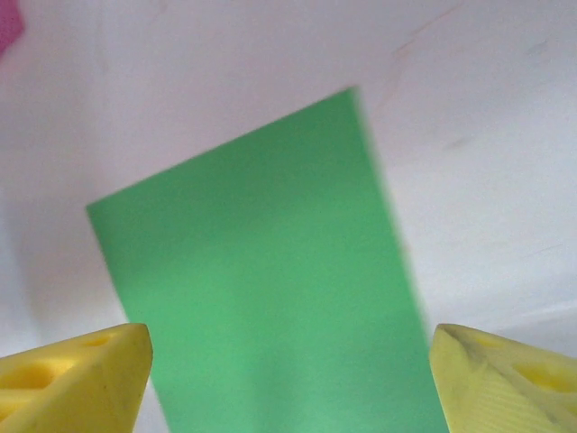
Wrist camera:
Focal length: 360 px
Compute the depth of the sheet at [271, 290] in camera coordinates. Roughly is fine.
The sheet at [271, 290] appears at a camera distance of 0.18 m.

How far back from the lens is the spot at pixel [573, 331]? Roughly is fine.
Measured from the camera, the spot at pixel [573, 331] is 0.13 m away.

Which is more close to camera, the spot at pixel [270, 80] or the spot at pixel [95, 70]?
Looking at the spot at pixel [270, 80] and the spot at pixel [95, 70], the camera sits closer to the spot at pixel [270, 80].

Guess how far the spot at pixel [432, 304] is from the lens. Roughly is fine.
From where the picture was taken, the spot at pixel [432, 304] is about 0.15 m away.

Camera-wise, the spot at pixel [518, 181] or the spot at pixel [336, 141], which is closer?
Of the spot at pixel [336, 141] and the spot at pixel [518, 181], the one nearer the lens is the spot at pixel [518, 181].

